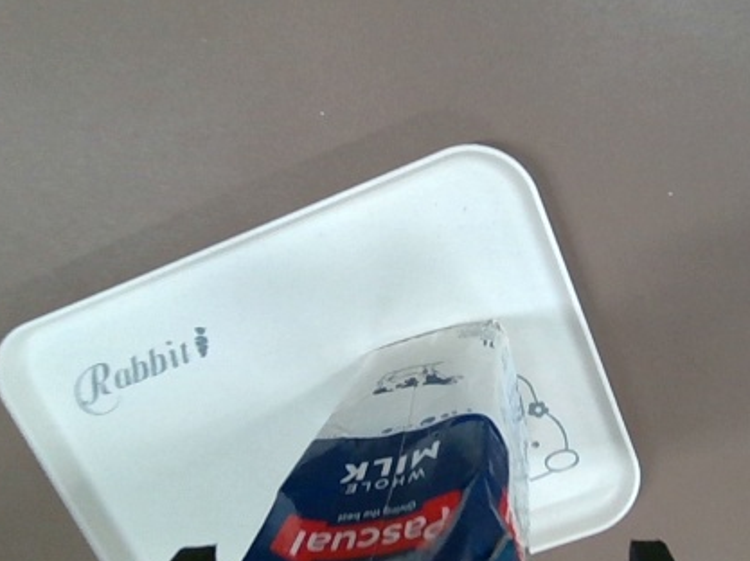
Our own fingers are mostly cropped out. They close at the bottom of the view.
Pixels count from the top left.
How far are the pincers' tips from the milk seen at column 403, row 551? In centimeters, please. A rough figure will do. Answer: 2
